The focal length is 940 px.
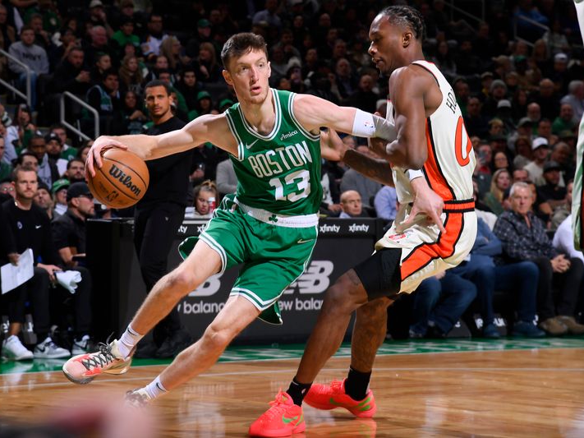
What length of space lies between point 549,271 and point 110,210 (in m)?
4.87

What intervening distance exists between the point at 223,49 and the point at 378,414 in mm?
2099

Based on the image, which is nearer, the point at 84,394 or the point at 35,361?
the point at 84,394

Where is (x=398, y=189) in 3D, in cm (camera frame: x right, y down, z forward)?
(56, -15, 488)

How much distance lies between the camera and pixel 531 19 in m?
19.8

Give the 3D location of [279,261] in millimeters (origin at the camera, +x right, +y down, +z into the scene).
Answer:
(-62, 214, 4684)

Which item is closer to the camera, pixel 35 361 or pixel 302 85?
pixel 35 361

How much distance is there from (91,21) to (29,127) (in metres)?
3.10

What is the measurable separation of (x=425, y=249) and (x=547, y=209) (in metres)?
8.14

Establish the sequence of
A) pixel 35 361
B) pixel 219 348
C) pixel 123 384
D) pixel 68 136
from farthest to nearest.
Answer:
pixel 68 136 > pixel 35 361 > pixel 123 384 > pixel 219 348

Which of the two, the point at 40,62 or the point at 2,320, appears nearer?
the point at 2,320

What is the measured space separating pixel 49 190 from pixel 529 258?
5.36 m

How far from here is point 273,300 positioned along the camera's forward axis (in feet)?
14.9

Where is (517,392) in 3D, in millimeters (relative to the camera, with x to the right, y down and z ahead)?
(1430, 1098, 5924)

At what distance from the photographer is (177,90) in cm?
1333

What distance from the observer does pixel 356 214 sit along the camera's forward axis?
1014 centimetres

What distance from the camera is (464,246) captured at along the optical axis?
15.6 feet

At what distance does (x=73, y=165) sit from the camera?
31.5 feet

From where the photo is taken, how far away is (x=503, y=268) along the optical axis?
10.4m

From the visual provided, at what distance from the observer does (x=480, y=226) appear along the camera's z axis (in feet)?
34.3

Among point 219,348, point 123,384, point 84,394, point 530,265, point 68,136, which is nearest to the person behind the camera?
point 84,394

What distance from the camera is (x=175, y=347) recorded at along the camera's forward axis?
785 cm

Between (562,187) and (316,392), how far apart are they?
8.96 meters
